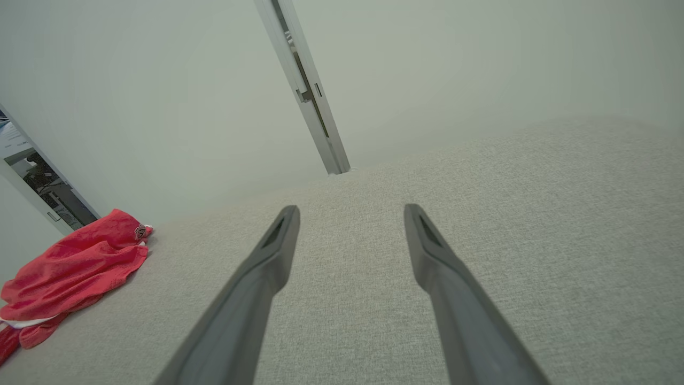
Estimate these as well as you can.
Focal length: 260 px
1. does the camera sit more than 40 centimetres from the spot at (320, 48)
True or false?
True.
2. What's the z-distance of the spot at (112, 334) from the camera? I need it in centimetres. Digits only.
31.9
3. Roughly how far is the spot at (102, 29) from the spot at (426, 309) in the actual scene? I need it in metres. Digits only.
0.993
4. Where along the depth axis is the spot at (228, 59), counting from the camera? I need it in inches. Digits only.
26.9
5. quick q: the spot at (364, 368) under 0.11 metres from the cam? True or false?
False.
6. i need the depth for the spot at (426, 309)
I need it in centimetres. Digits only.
21.5
